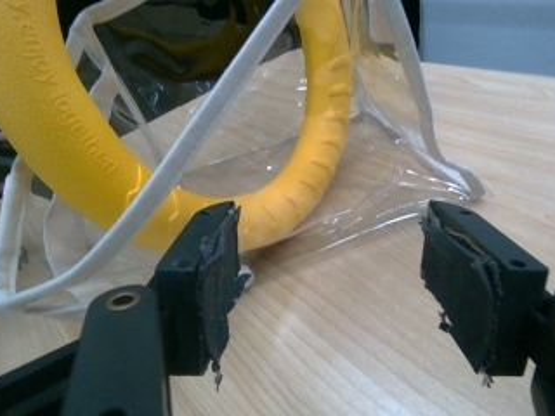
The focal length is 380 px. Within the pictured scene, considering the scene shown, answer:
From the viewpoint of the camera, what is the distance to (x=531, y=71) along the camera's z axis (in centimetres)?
141.7

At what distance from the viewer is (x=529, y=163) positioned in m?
0.294

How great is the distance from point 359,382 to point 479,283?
147mm

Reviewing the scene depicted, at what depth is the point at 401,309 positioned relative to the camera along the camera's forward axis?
8.85 inches

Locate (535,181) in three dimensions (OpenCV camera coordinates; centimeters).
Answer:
(19.9, -2.1, 27.9)

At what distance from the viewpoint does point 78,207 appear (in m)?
0.203

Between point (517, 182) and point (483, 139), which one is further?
point (483, 139)

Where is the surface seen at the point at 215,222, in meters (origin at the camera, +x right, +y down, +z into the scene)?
(-0.015, 0.004, 0.095)

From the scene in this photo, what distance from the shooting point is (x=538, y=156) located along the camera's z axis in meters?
0.297

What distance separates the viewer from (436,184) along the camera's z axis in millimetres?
303

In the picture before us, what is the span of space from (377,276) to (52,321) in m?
0.250

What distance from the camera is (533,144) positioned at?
310 millimetres

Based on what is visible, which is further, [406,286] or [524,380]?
[406,286]

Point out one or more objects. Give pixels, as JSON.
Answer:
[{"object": "ring", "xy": [314, 148]}]

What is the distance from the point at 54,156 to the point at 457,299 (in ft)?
0.621

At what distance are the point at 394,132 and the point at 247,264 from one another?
204mm

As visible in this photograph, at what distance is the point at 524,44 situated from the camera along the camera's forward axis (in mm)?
1378

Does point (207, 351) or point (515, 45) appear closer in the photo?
point (207, 351)
